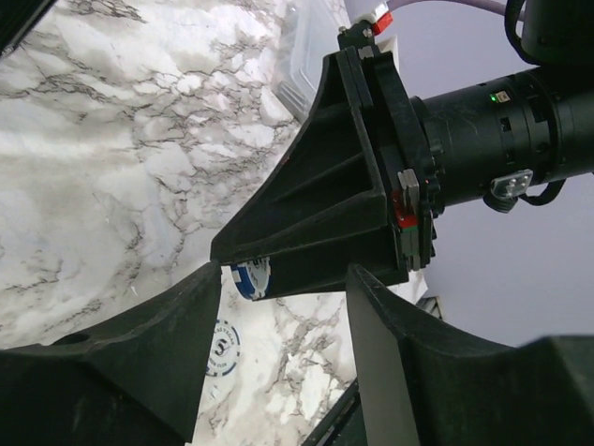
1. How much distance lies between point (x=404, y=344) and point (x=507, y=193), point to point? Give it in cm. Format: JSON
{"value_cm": 13.2}
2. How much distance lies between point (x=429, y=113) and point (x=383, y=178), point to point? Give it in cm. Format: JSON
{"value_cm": 4.1}
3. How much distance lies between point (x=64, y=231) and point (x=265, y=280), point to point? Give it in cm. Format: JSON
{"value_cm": 11.7}
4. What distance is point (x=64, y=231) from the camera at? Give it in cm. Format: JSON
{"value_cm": 20.3}
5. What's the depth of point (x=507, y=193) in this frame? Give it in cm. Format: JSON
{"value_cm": 17.0}
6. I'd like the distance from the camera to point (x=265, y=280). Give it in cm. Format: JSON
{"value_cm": 19.0}
